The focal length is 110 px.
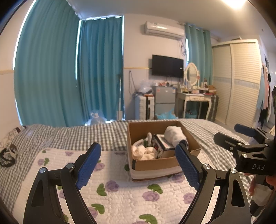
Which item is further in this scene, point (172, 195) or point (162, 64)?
point (162, 64)

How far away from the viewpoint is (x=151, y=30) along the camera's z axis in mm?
1610

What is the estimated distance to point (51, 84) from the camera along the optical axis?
3.133 ft

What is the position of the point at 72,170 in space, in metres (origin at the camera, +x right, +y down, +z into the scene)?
(-0.049, 0.042, 0.063)

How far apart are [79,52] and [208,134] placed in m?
2.36

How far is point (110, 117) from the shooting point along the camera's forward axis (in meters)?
2.21

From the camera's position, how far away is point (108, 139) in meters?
0.47

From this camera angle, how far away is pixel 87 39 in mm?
1625

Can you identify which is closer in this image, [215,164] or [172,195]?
[172,195]

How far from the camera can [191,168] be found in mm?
72

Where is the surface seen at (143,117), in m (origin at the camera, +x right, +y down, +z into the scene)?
(0.114, 0.043, 1.887)

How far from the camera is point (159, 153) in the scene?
361 millimetres

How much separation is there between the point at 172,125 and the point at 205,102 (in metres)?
2.18

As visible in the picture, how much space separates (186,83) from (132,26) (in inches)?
66.36

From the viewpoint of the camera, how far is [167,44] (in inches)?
72.26

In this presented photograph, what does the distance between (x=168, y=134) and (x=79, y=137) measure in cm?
41.2
